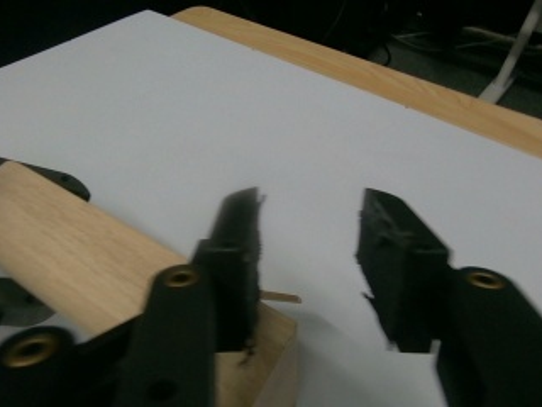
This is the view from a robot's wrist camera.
> Tell me the distance from the viewpoint to the spot at pixel x=214, y=165. Use cm. Round it. Number only.
31
> Tell me the distance from the viewpoint to the spot at pixel x=276, y=102. Use cm. Round it. Number only.
37
> Tell me the distance from the viewpoint to the spot at pixel x=217, y=83. Use cm. Round it. Number only.
40
> Tell me the distance from the viewpoint to the spot at pixel x=209, y=80. Use cm. Round it. Number only.
40
> Tell me the distance from the viewpoint to the spot at pixel x=129, y=255. Use cm. Round it. Number only.
10
> Tell me the distance from the viewpoint to the spot at pixel x=293, y=75. Use cm. Round it. Number only.
41
> So how far is the spot at pixel x=276, y=102 from the spot at pixel x=129, y=255? Use cm. Round it. Number only.
30
